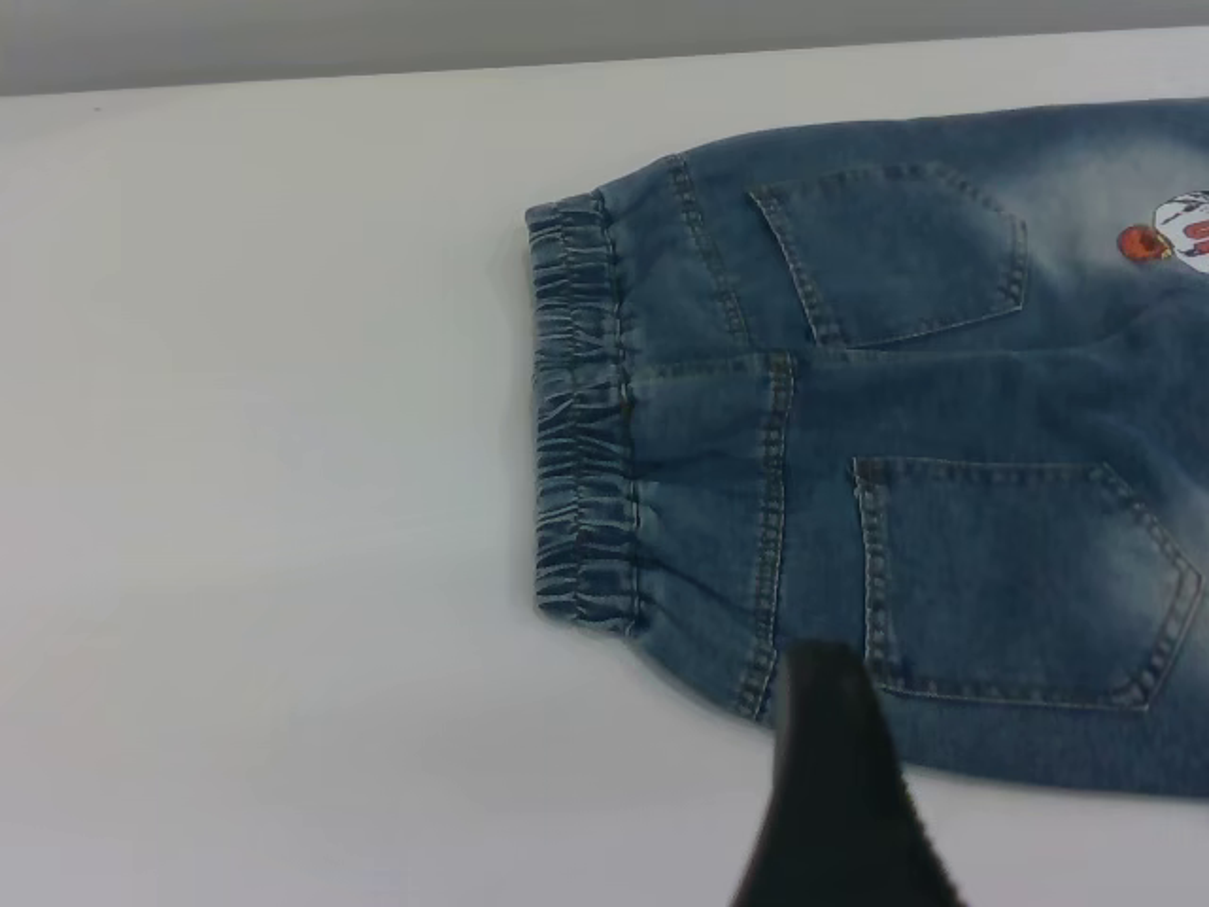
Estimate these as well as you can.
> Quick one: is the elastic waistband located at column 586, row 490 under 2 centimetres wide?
No
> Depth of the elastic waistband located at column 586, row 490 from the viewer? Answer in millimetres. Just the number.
510
